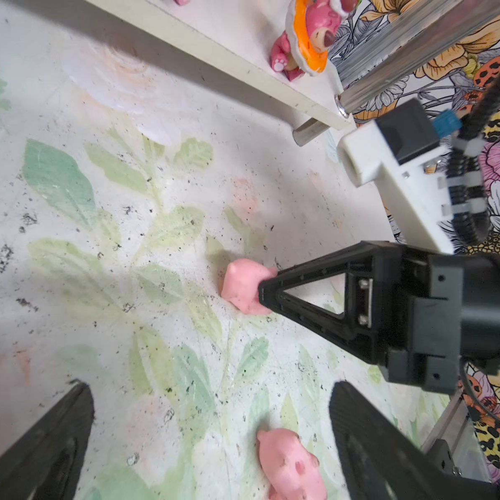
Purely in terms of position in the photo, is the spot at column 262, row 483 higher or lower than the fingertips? lower
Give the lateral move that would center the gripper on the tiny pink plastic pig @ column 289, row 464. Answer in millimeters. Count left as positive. -48
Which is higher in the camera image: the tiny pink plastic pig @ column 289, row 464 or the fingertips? the fingertips
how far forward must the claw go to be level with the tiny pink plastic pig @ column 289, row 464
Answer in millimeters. 36
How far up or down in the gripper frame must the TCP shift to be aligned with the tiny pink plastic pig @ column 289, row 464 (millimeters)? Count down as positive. 107
